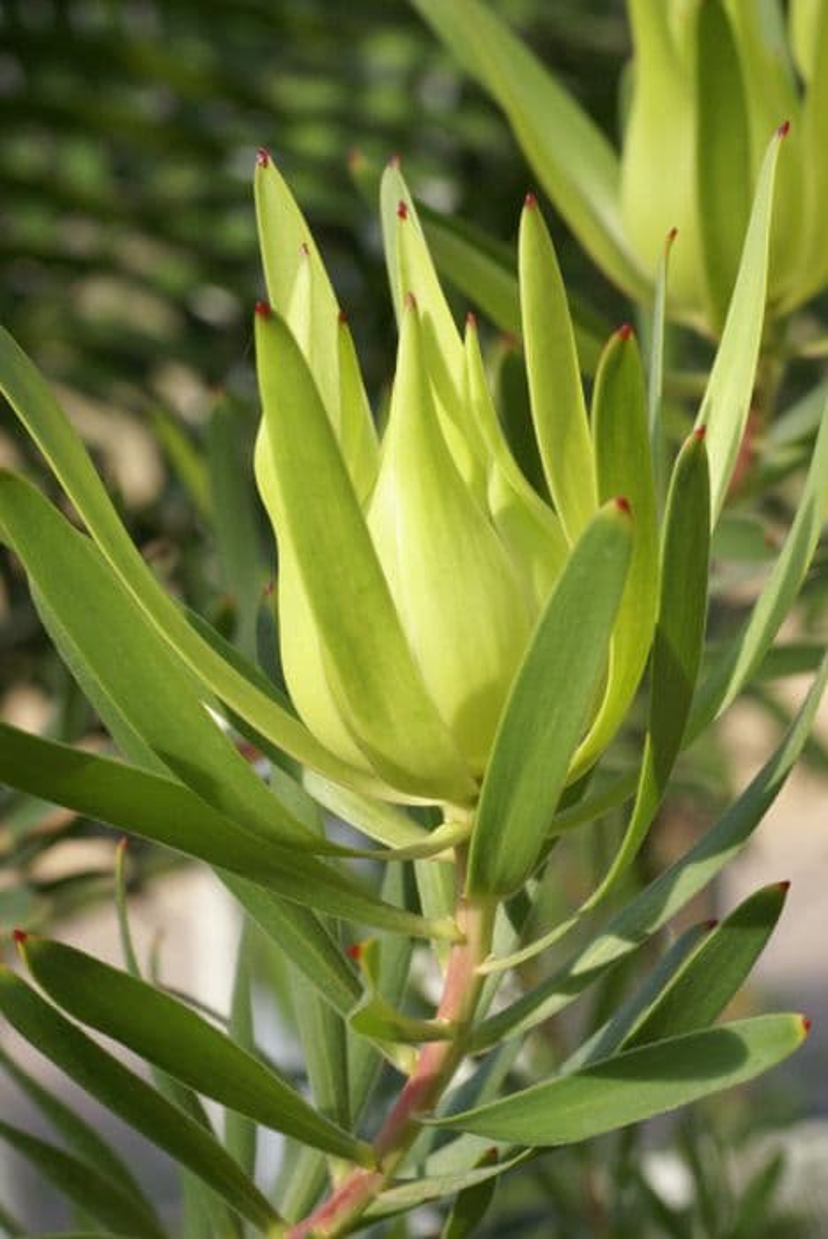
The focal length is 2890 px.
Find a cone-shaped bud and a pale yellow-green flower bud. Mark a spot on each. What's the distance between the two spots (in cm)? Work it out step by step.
Cone-shaped bud: at (446, 563), depth: about 37.7 cm
Pale yellow-green flower bud: at (395, 524), depth: about 38.0 cm
Difference in the image plane: about 0.8 cm
Depth difference = 38.0 - 37.7 = 0.3 cm
Total distance = sqrt(difference in the image plane^2 + depth difference^2) = sqrt(0.8^2 + 0.3^2) = 0.9 cm
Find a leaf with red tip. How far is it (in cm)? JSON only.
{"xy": [345, 583], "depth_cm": 36.4}
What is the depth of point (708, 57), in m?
0.492
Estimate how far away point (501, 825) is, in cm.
37.8
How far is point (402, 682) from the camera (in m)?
0.372
